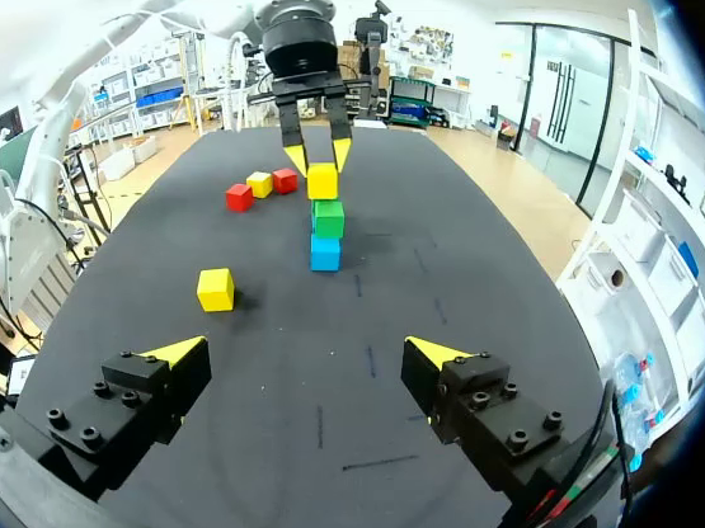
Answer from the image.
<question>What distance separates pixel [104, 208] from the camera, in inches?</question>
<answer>Close to 60.5 inches.</answer>
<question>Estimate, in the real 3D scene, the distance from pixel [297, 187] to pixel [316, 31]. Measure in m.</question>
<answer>roughly 0.285 meters</answer>
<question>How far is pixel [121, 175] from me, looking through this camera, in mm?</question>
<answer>2031 millimeters.</answer>
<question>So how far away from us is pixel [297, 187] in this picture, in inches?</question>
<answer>Approximately 17.0 inches.</answer>
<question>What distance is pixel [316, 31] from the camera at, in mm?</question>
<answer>Approximately 164 millimeters.</answer>
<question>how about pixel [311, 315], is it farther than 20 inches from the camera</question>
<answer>No</answer>
